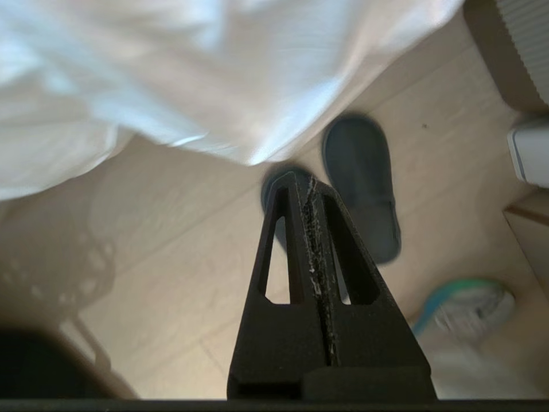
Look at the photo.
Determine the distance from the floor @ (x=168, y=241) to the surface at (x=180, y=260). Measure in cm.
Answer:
4.4 centimetres
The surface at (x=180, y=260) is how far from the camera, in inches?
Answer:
27.8 inches
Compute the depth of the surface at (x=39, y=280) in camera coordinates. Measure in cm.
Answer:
71.1 centimetres
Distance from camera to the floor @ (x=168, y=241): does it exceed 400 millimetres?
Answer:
Yes
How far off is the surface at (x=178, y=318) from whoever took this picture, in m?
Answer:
0.733 metres
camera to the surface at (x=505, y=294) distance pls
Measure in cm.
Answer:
72.7 centimetres
